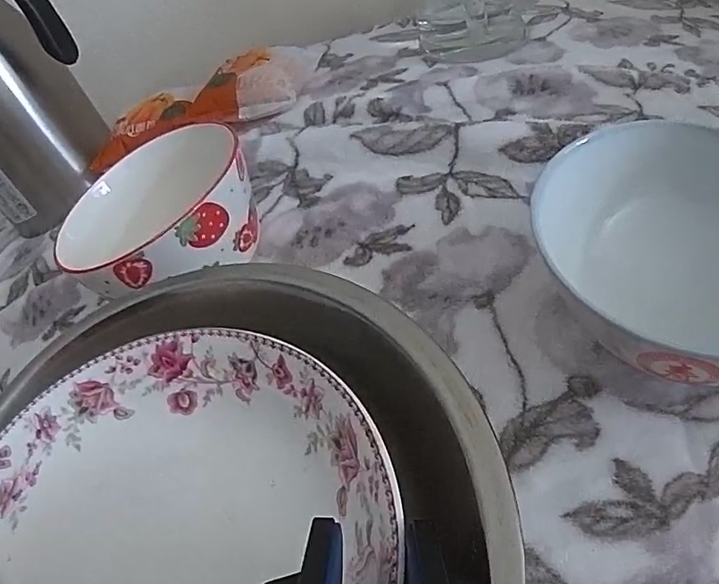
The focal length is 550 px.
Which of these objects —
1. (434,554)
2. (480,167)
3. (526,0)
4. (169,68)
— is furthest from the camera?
(169,68)

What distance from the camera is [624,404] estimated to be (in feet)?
0.568

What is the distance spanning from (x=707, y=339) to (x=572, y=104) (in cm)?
18.5

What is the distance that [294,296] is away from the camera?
17.7 cm

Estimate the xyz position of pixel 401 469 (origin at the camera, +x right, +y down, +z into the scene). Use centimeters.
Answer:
(1.0, 4.3, 12.7)

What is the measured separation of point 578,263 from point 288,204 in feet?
0.585

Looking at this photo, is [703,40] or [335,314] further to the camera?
[703,40]

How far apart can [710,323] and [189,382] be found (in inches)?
7.44

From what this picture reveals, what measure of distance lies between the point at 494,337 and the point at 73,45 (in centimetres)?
36.8

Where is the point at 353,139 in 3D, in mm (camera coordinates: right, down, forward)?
(-4, -93, 323)

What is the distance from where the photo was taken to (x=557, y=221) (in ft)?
0.587

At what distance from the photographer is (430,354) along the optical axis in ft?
0.467

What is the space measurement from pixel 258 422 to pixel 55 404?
0.090 meters

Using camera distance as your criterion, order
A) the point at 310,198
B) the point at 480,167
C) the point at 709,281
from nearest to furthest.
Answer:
the point at 709,281, the point at 480,167, the point at 310,198

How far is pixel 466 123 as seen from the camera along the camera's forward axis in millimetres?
304

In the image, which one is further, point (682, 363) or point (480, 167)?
point (480, 167)

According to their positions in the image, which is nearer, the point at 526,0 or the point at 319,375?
the point at 319,375

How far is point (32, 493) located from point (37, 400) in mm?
38

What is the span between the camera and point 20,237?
17.54 inches

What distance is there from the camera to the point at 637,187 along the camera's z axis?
193 mm

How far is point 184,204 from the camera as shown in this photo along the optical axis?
0.320 m

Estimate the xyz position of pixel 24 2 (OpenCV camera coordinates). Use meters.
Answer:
(-0.236, -0.222, 0.302)

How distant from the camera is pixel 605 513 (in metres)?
0.151
